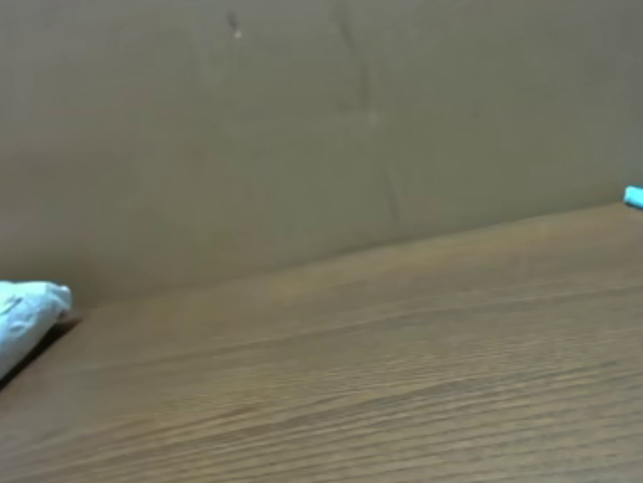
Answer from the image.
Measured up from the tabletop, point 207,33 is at 25cm.
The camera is 25cm above the tabletop.
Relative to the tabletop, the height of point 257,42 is 23cm.
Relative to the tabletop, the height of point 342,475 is 0cm.
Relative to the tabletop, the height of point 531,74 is 14cm.
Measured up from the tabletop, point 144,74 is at 23cm.
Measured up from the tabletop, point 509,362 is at 0cm.
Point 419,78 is 16cm above the tabletop.
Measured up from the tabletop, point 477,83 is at 14cm.
